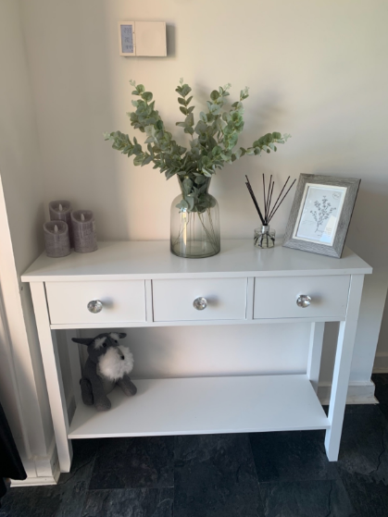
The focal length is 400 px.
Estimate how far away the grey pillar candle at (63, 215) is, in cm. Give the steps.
Opposite edges: (68, 200), (70, 247)
Physical size ≈ 16.5 cm
Size in pixels = sqrt((70 - 68)^2 + (247 - 200)^2) = 47 px
Depth = focal length * physical size / size in pixels = 400 * 16.5 / 47 = 140.4 cm
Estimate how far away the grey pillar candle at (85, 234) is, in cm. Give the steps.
Opposite edges: (81, 210), (85, 253)
Physical size ≈ 15.0 cm
Size in pixels = sqrt((85 - 81)^2 + (253 - 210)^2) = 43 px
Depth = focal length * physical size / size in pixels = 400 * 15.0 / 43 = 139.5 cm
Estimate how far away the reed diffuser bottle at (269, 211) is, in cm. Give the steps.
Opposite edges: (270, 174), (270, 247)
Physical size ≈ 26.8 cm
Size in pixels = 247 - 174 = 73 px
Depth = focal length * physical size / size in pixels = 400 * 26.8 / 73 = 146.8 cm
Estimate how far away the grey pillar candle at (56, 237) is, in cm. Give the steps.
Opposite edges: (56, 220), (56, 257)
Physical size ≈ 12.5 cm
Size in pixels = 257 - 220 = 37 px
Depth = focal length * physical size / size in pixels = 400 * 12.5 / 37 = 135.1 cm
